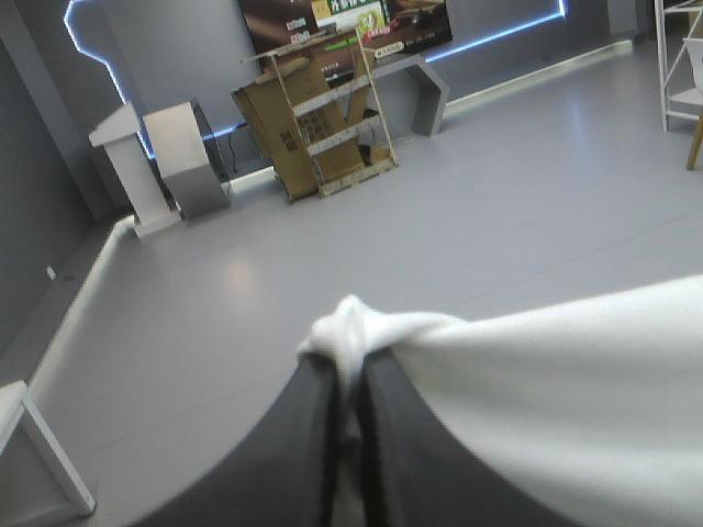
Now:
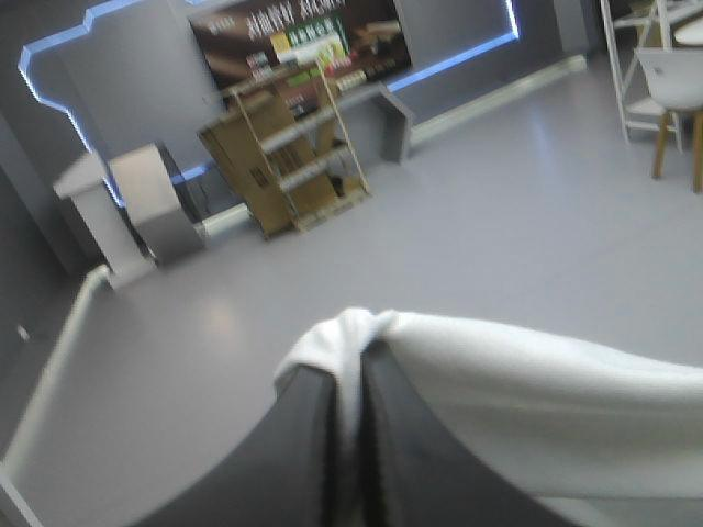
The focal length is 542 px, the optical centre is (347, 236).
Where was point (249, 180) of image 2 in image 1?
[278, 143]
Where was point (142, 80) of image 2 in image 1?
[180, 35]
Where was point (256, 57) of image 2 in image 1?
[295, 21]
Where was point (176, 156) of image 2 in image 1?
[208, 114]
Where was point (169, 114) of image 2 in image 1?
[204, 71]
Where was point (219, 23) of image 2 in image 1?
out of view
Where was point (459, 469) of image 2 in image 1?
on the gripper
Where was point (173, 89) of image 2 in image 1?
[209, 46]
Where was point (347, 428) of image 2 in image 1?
moved
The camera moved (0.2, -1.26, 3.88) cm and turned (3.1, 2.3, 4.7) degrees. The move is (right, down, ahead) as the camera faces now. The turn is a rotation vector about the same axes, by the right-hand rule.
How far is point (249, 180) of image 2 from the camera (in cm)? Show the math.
Match in image 1: (278, 143)
Lens distortion: small
Without the rotation = (278, 143) rotated by (-3.1, -2.3, -4.7) degrees = (250, 179)
Parallax in x = 250 - 249 = 1 px, too small to triangulate
Depth by eye ≈ 469.8 cm
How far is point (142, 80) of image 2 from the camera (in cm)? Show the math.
Match in image 1: (180, 35)
Lens distortion: small
Without the rotation = (180, 35) rotated by (-3.1, -2.3, -4.7) degrees = (144, 80)
Parallax in x = 144 - 142 = 2 px, too small to triangulate
Depth by eye ≈ 486.1 cm
